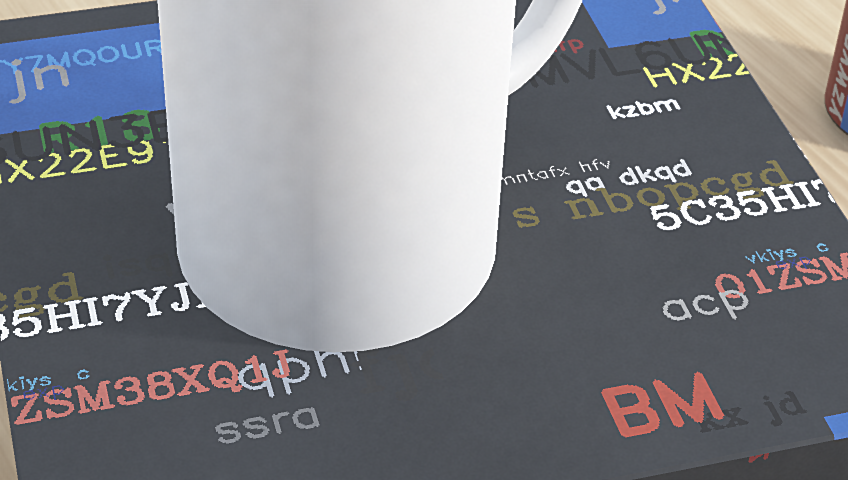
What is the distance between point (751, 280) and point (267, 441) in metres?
0.11

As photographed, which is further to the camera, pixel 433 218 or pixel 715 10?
pixel 715 10

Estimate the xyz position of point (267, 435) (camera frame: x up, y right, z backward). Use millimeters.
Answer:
(-38, -30, -358)

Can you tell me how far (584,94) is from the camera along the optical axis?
441 millimetres

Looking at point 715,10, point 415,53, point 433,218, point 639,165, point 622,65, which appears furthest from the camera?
point 715,10

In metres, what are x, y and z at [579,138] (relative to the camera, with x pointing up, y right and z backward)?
(0.024, 0.036, -0.429)

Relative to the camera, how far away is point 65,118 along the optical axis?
42.8cm

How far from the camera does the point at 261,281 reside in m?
0.37

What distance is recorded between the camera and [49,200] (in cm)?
40.6

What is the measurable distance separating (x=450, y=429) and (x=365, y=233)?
0.04 meters

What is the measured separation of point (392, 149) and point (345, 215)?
0.057 ft

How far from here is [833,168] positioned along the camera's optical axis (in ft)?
2.08

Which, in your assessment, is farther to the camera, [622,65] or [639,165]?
[622,65]

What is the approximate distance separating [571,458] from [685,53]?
0.14 m

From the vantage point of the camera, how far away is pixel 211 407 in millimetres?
362

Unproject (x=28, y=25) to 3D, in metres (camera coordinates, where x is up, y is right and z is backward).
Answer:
(0.053, -0.098, -0.454)

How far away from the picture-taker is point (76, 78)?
1.441 ft

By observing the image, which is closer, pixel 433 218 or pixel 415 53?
pixel 415 53

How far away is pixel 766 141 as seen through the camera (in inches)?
16.93

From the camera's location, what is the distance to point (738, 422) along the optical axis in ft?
1.20

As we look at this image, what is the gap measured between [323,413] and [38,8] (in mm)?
370

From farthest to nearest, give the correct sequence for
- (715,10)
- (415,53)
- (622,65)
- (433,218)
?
(715,10) > (622,65) > (433,218) > (415,53)
